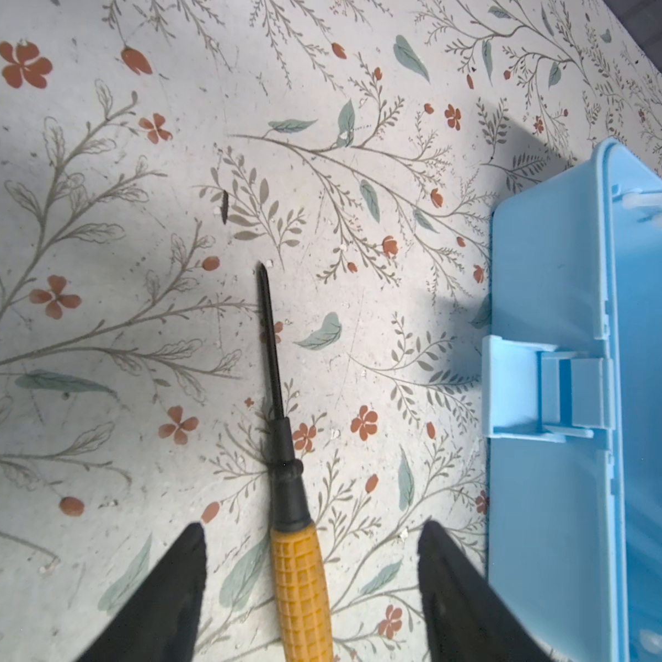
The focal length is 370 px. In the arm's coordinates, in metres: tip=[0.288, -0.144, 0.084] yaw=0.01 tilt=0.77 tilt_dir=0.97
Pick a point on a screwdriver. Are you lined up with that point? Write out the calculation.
Screwdriver: at (301, 596)
Spot straight below the gripper: (223, 485)
Offset right in the image ≈ 0.027 m
Offset up in the image ≈ -0.039 m
Image right, in the arm's axes = (cos(yaw), sin(yaw)) = (cos(0.01), sin(0.01)) = (1.000, 0.010)
Image up, in the arm's axes = (-sin(yaw), cos(yaw)) = (-0.010, 1.000)
Move = offset right × image right + offset up × image up = 0.027 × (1.000, 0.010) + (-0.039) × (-0.010, 1.000) = (0.027, -0.039) m
Goal = tip + move = (0.288, -0.144) + (0.027, -0.039) = (0.315, -0.183) m
Length of the move = √(0.027² + (-0.039)²) = 0.047 m
Lined up (within 0.02 m)? 0.047 ≥ 0.02, so no
